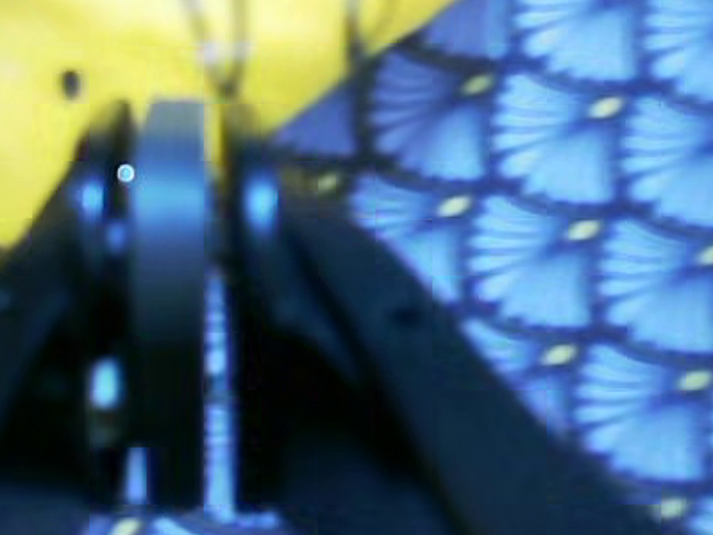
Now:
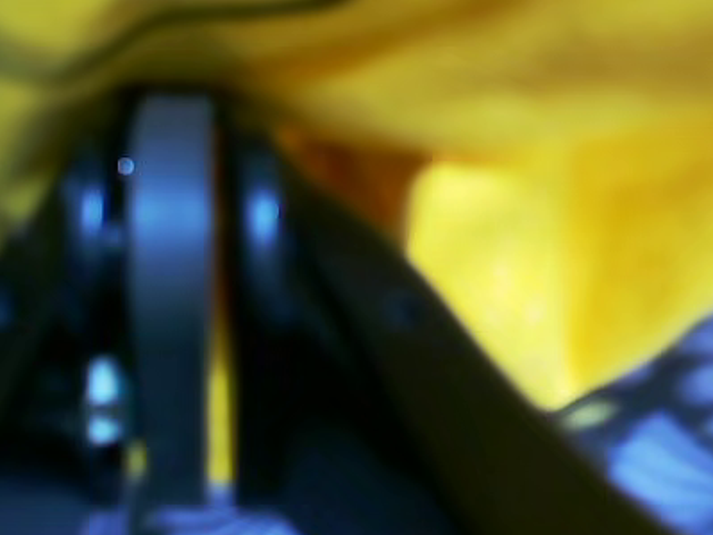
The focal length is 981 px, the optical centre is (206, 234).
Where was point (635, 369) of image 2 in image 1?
hidden
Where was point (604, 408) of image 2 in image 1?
hidden
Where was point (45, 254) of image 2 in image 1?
on the gripper
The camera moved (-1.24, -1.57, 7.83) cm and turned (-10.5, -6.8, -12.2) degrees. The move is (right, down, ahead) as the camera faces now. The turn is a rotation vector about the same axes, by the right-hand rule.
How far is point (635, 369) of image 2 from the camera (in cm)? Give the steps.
Match in image 1: hidden, so can't triangulate
Estimated depth ≈ 13.3 cm
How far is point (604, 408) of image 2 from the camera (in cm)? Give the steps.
Match in image 1: hidden, so can't triangulate
Estimated depth ≈ 13.5 cm
